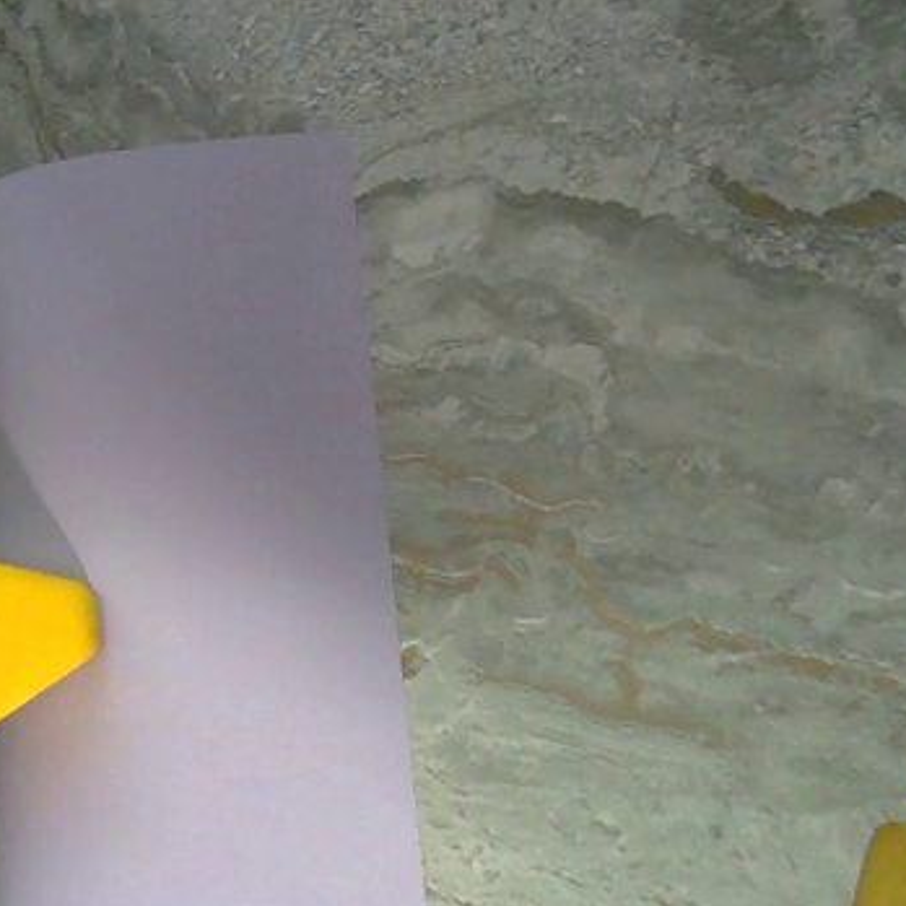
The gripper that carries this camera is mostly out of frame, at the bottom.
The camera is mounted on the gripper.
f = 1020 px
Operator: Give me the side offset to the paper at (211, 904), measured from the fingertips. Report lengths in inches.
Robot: Approximately 1.4 inches to the left.
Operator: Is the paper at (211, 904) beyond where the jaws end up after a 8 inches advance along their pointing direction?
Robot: no
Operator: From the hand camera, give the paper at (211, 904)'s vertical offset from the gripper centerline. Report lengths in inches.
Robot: A correction of 4.3 inches down.
